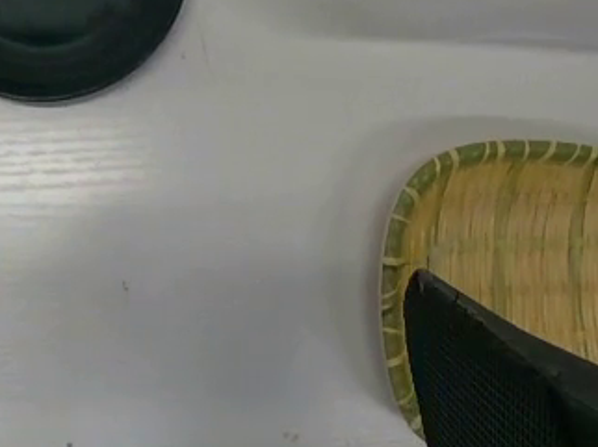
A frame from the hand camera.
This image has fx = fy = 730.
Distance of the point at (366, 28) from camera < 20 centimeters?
No
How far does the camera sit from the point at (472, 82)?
Approx. 42.5 centimeters
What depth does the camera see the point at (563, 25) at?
Approx. 43.9 centimeters
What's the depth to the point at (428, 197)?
Approx. 39.1 centimeters
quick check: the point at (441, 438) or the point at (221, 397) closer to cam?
The point at (441, 438)
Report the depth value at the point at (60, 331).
Approx. 36.7 centimeters
